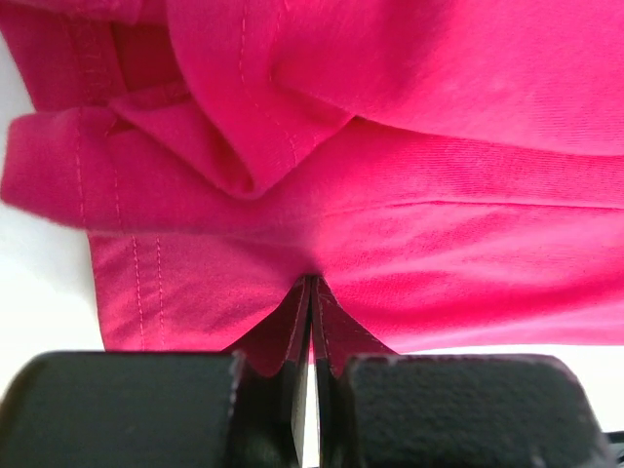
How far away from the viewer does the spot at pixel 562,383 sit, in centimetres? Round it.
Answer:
3 cm
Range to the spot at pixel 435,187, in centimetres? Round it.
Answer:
10 cm
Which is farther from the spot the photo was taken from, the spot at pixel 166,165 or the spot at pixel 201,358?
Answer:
the spot at pixel 166,165
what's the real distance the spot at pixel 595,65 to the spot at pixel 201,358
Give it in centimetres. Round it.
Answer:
9 cm
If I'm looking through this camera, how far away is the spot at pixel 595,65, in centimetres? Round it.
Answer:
8 cm
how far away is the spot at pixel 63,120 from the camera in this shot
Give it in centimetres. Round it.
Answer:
8 cm
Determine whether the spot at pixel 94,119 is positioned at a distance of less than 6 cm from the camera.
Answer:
nope
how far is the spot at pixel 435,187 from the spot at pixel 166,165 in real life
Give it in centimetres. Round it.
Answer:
7 cm
